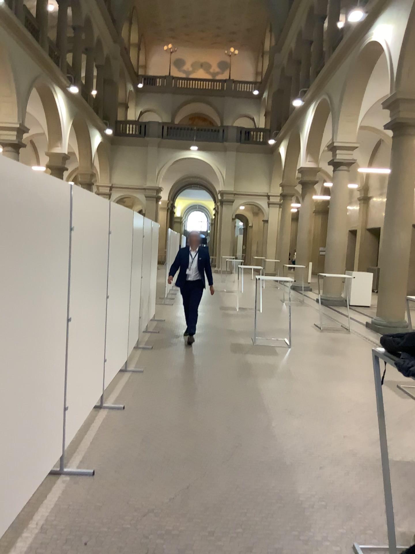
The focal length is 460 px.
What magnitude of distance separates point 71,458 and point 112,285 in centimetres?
173

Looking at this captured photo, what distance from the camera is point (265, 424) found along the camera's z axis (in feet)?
13.5

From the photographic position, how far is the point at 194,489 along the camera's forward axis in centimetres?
298

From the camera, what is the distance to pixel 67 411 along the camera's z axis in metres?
3.31

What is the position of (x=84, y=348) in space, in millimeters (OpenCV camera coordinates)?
(-946, 598, 3555)

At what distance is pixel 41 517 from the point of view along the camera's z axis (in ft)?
8.46

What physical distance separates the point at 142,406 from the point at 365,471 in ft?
6.77

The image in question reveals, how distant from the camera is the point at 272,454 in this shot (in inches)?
138

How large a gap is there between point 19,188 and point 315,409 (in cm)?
350

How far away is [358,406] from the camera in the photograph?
4.65m

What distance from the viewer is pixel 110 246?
14.3 ft

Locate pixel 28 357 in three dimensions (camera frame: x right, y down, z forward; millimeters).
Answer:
(-933, 450, 2404)

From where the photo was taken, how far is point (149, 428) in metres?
3.90

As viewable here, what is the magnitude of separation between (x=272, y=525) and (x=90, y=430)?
69.2 inches

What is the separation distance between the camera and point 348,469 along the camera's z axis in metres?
3.34

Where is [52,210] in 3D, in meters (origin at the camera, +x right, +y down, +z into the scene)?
(-0.89, -0.35, 2.66)

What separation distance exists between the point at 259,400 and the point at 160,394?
1027 mm

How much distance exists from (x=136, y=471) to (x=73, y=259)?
1515 mm
